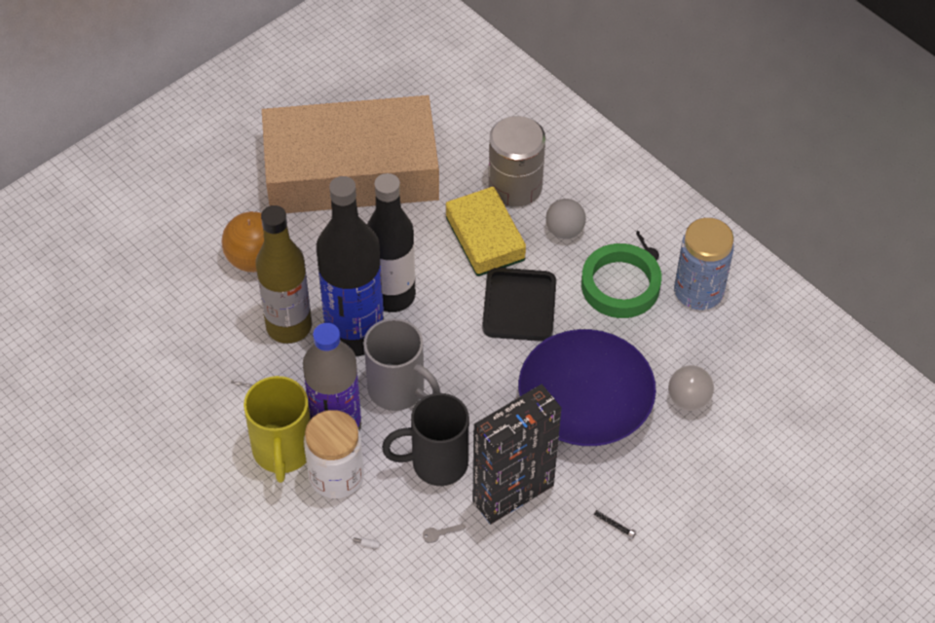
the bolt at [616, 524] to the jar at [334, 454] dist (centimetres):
35
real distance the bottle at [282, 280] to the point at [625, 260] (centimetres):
47
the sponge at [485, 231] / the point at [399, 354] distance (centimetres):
22
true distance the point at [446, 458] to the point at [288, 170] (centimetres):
48
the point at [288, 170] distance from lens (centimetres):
234
